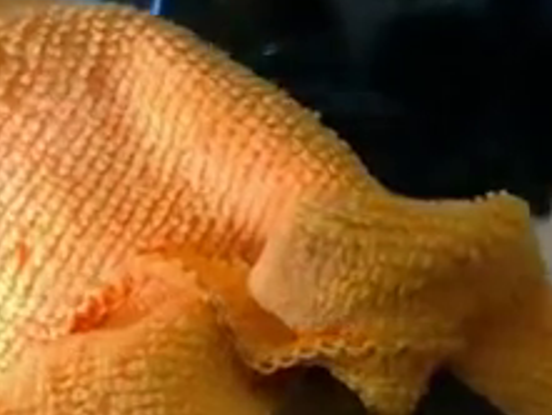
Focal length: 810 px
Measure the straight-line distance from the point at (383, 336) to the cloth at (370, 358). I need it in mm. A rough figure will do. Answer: Estimated: 3 mm.
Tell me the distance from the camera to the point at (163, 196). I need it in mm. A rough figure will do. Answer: About 108 mm.
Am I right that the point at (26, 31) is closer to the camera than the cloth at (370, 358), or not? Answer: no
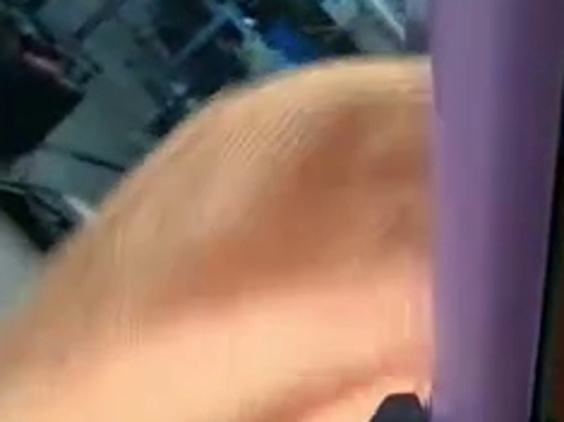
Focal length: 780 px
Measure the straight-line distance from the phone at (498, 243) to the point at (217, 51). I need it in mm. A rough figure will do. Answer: Estimated: 4967 mm.
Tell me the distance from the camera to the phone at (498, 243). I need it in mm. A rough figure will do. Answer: About 67 mm.
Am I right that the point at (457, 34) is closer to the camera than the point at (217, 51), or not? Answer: yes
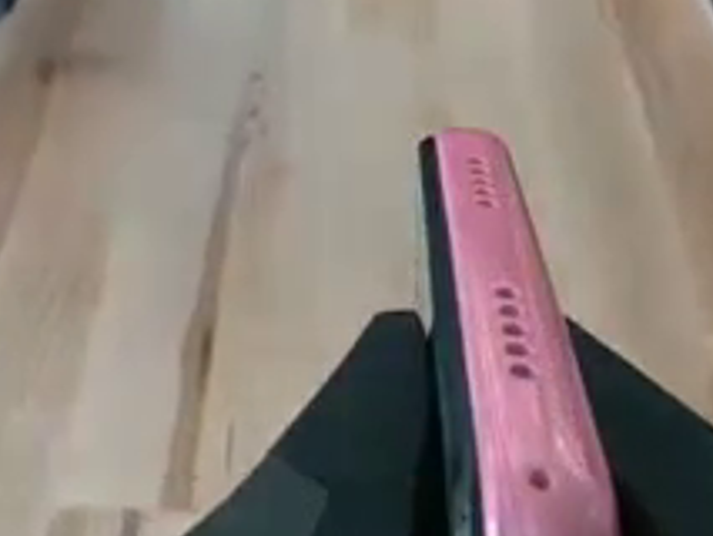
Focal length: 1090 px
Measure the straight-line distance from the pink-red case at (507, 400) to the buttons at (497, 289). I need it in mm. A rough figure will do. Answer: Estimated: 15 mm.
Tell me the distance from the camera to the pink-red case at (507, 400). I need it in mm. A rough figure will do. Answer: About 76 mm.
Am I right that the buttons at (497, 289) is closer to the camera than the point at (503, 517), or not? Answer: no
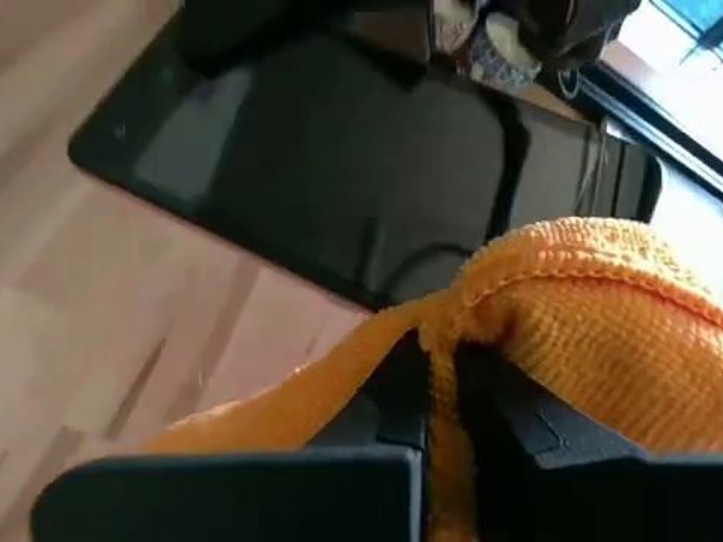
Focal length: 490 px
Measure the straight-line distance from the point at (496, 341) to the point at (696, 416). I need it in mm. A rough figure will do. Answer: Estimated: 39 mm.
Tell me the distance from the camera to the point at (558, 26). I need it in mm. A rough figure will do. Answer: About 163 mm.
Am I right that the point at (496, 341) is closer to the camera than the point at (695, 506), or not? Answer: no
